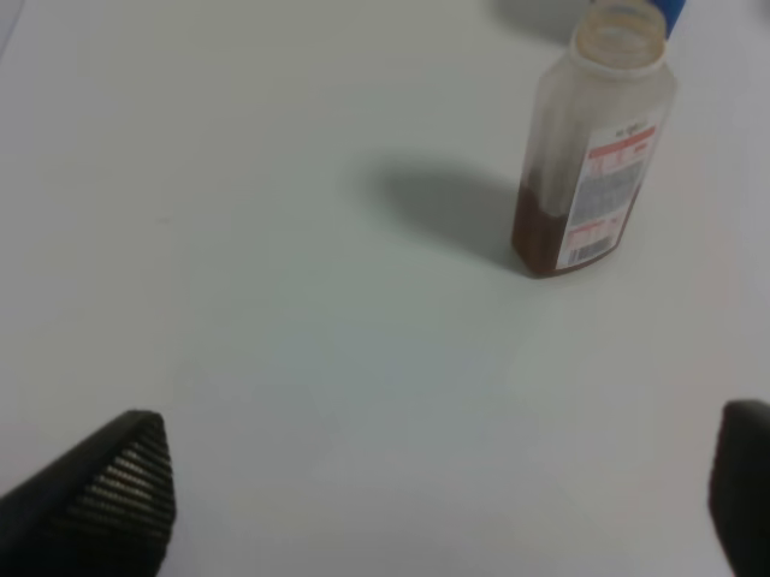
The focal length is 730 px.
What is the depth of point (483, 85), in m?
0.498
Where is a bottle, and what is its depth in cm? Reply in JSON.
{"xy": [605, 99], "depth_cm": 30.6}
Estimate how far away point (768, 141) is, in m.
0.460
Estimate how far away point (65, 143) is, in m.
0.470
